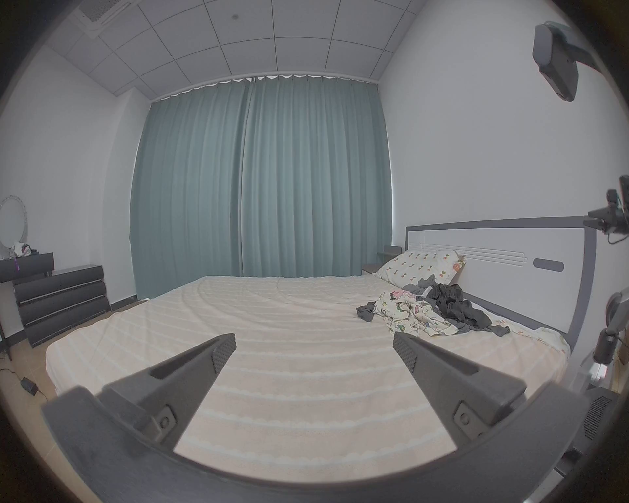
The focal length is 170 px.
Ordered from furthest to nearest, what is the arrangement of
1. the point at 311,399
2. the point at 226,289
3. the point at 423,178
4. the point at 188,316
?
the point at 423,178, the point at 226,289, the point at 188,316, the point at 311,399

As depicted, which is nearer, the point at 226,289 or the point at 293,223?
the point at 226,289

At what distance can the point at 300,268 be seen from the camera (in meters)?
1.795

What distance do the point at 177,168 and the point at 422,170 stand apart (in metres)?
2.605

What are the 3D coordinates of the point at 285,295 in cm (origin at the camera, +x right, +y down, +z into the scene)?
(-17.3, 26.9, 100.5)

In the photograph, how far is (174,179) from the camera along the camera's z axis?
1.559 m

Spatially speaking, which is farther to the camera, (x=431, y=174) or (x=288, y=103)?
(x=288, y=103)

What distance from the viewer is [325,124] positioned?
66.48 inches

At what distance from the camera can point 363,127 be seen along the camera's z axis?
1.731 metres

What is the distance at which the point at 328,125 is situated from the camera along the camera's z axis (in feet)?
5.556

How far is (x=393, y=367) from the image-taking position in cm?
39.2

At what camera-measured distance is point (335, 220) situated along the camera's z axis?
5.895 ft

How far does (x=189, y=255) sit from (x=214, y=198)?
2.319 feet

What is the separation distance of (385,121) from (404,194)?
106.3 centimetres

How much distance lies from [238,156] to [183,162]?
0.720 meters

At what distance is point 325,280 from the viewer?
1.412 metres

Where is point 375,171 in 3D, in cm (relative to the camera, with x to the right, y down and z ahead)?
(70.8, -92.7, 179.7)

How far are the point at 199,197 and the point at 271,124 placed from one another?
1150mm

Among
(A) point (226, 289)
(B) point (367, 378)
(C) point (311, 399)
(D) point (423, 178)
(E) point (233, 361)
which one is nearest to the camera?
(C) point (311, 399)

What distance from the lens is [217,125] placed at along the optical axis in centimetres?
155.5

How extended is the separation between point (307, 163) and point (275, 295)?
141.6 cm

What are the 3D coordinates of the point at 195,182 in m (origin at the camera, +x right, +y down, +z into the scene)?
(-1.341, -0.776, 1.596)

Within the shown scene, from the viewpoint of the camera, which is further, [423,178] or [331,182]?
[331,182]
